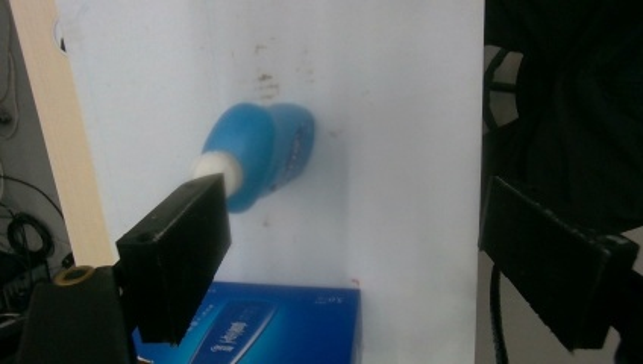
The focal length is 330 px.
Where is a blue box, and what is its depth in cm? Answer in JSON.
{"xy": [261, 323], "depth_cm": 36.2}
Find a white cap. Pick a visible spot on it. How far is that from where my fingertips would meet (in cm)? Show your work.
Where the fingertips would meet: at (349, 204), depth ≈ 11.4 cm
White cap: at (216, 163), depth ≈ 21.5 cm
Forward = object depth - fingertip depth = 21.5 - 11.4 = 10.1 cm
Right of the fingertips ≈ -7.9 cm
Down from the fingertips ≈ -2.0 cm
Total distance = sqrt(forward^2 + right^2 + down^2) = sqrt(10.1^2 + (-7.9)^2 + (-2.0)^2) = 13.0 cm
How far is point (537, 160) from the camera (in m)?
0.447
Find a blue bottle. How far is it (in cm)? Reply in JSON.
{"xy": [258, 147], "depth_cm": 23.6}
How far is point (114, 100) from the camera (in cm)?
42.7
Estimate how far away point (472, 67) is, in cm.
34.4
